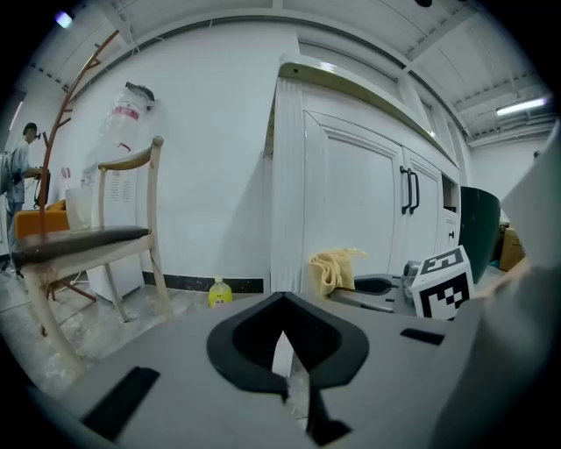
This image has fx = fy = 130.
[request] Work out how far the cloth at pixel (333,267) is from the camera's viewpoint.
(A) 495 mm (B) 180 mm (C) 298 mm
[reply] (B)
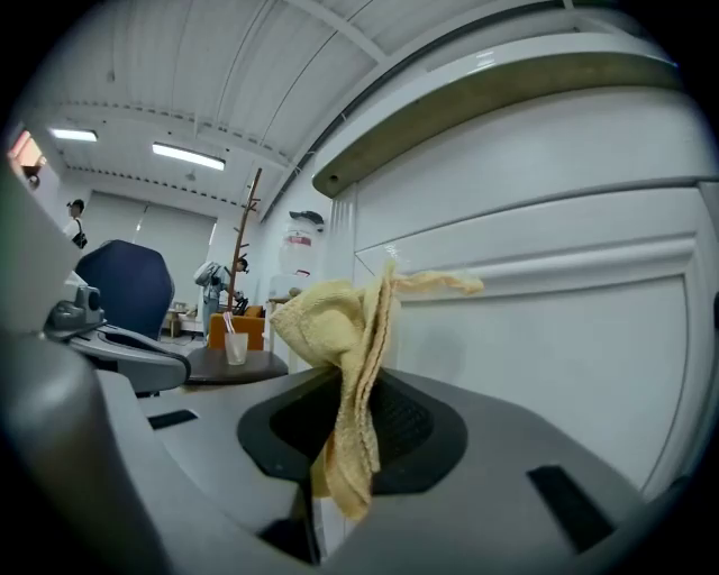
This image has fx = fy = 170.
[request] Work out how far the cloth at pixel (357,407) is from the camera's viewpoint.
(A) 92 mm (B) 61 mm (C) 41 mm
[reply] (A)
